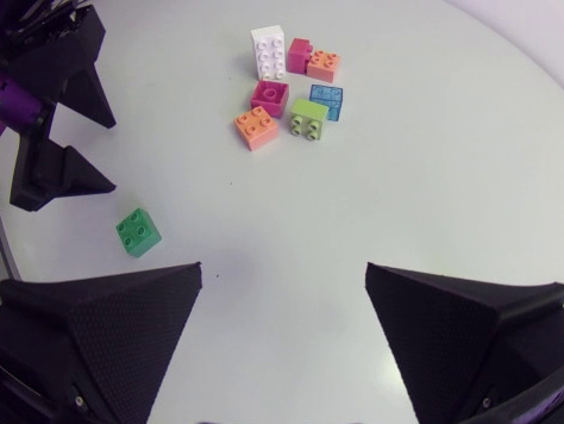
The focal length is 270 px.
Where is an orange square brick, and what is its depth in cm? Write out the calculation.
Location: (256, 125)
Edge pixels: (242, 136), (270, 117)
Span in pixels = √((270 - 242)² + (136 - 117)²) = 34 px
True span ≈ 3.1 cm
Depth = focal length · true span / span in pixels = 270 · 3.1 / 34 = 24.6 cm
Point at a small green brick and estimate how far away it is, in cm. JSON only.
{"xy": [137, 231], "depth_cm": 20.7}
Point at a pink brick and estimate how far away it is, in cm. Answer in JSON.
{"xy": [299, 54], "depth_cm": 26.6}
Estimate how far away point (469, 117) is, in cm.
27.0
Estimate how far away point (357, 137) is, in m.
0.259
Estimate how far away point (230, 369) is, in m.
0.185
